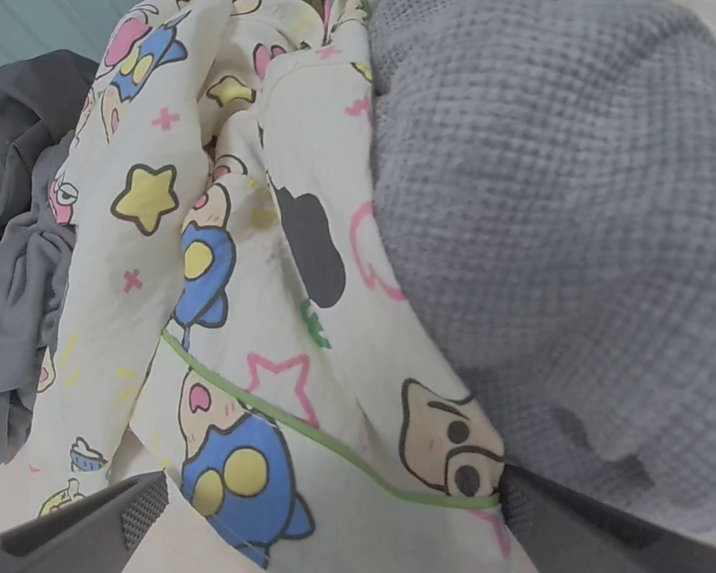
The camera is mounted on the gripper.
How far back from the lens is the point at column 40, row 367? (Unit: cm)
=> 12.2 centimeters
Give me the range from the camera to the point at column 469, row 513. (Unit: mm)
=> 78 millimeters
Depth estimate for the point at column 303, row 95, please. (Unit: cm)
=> 9.1 centimeters
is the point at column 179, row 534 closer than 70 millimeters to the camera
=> No
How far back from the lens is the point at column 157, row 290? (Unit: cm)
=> 9.7 centimeters
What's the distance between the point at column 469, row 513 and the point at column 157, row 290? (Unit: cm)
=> 11.3 centimeters
